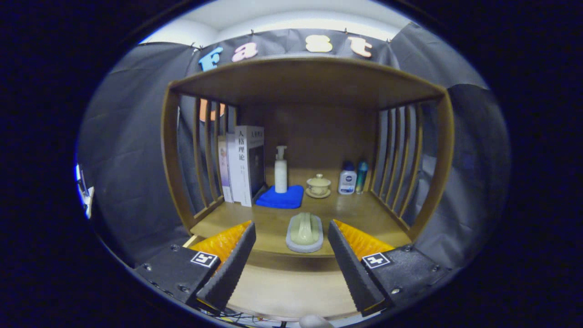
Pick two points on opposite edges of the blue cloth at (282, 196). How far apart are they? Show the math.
Actual size ≈ 14.0 cm
Edges: (259, 196), (302, 196)
Apparent size = 302 − 259 = 43 px
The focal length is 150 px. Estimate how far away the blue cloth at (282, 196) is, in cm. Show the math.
Distance = focal length × actual size / apparent size = 150 × 14.0 / 43 = 48.8 cm
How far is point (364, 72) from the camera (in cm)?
16.9
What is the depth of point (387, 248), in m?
0.079
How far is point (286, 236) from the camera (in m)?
0.276
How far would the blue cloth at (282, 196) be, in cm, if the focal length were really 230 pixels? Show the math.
Distance = focal length × actual size / apparent size = 230 × 14.0 / 43 = 74.9 cm
